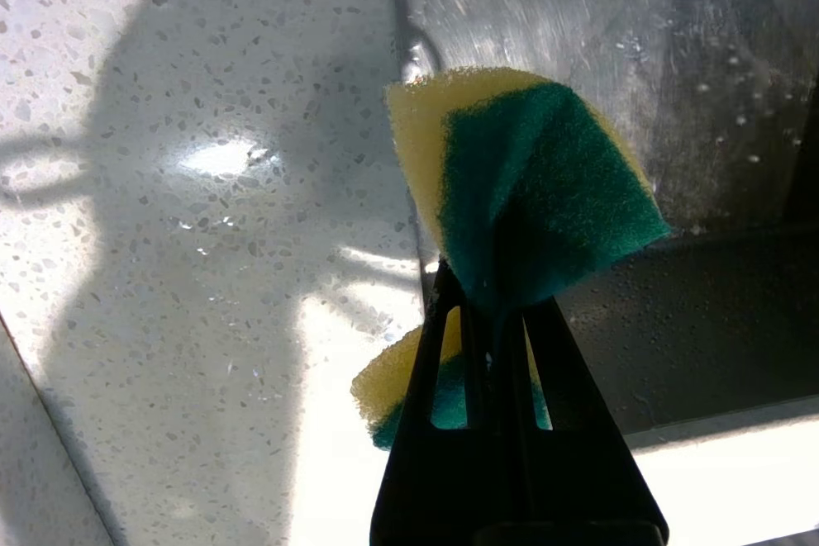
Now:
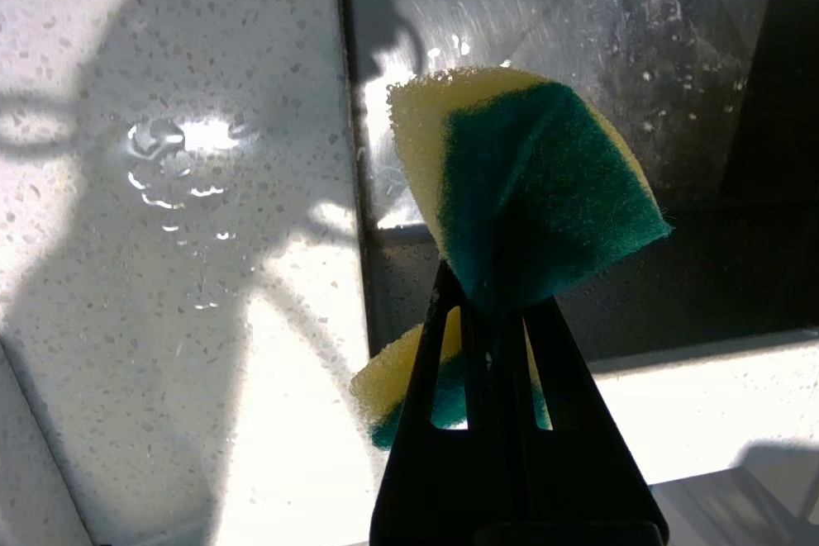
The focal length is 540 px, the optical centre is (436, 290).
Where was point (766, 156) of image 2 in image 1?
out of view
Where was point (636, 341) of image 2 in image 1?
[713, 400]
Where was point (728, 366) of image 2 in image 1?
[817, 427]
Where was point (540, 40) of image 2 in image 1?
[592, 71]
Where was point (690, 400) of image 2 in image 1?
[775, 463]
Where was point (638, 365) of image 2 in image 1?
[719, 430]
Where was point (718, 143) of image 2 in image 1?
[780, 167]
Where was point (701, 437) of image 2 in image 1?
[786, 499]
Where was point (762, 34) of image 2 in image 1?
out of view
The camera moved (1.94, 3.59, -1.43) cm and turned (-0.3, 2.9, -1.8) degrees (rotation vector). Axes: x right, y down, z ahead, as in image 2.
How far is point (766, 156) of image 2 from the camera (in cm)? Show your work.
In image 1: out of view, so can't triangulate
Estimated depth ≈ 51.7 cm
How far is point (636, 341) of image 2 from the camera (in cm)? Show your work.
In image 1: (713, 400)
Lens distortion: small
With the camera's turn undone = (713, 400) rotated by (0.3, -2.9, 1.8) degrees = (676, 402)
Shift in y = 402 - 341 = 61 px
Pixels from centre = 402 - 290 = 112 px
Depth = (focal length * move down - pixels from centre * move ahead) / shift = (540 * 3.59 - 112 * (-1.43)) / 61 = (1938.6 - (-160.16)) / 61 = 2098.76 / 61 = 34.4 cm
